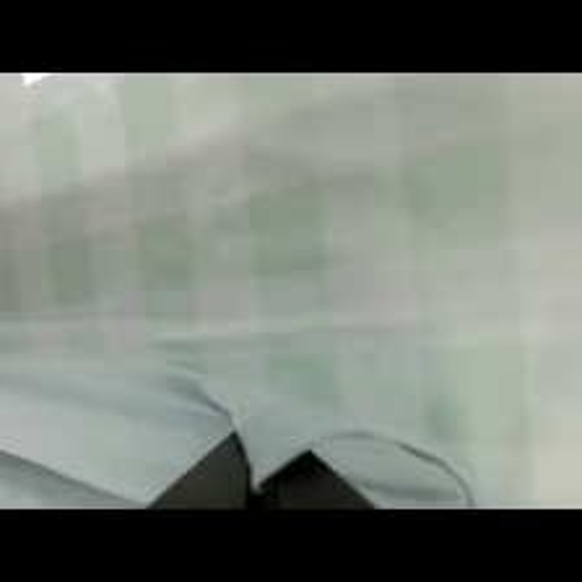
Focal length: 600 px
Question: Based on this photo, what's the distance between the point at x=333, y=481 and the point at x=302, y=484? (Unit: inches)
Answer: 0.3 inches

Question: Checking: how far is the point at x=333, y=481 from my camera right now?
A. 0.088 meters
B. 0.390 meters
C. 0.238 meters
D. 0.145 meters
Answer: D

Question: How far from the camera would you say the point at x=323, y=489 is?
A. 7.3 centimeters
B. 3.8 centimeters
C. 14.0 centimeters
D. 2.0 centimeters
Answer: C

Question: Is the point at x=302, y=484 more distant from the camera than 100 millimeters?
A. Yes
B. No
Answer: A

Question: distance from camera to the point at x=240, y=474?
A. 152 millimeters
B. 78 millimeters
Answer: A

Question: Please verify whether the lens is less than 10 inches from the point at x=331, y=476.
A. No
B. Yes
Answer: B

